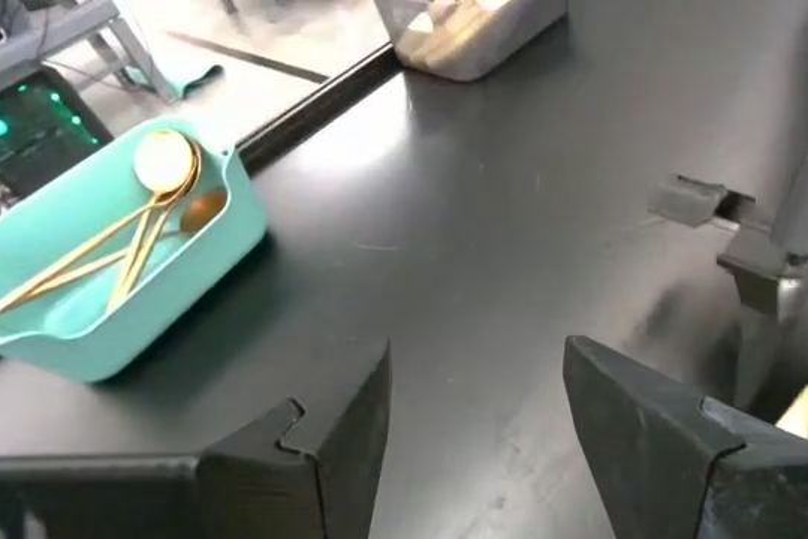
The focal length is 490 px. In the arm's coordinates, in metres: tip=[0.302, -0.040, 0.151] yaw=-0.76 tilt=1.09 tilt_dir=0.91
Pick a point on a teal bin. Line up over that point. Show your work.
Teal bin: at (48, 231)
Spot straight below the gripper: (522, 537)
Offset right in the picture ≈ -0.347 m
Offset up in the picture ≈ 0.225 m
Picture right, in the arm's axes = (cos(yaw), sin(yaw)) = (cos(-0.76), sin(-0.76)) = (0.725, -0.689)
Picture up, in the arm's axes = (-sin(yaw), cos(yaw)) = (0.689, 0.725)
Move = offset right × picture right + offset up × picture up = -0.347 × (0.725, -0.689) + 0.225 × (0.689, 0.725) = (-0.097, 0.402) m
Goal = tip + move = (0.302, -0.040) + (-0.097, 0.402) = (0.205, 0.362) m
Length of the move = √((-0.097)² + 0.402²) = 0.414 m
Lined up before the move (within 0.02 m)? 0.414 ≥ 0.02, so no
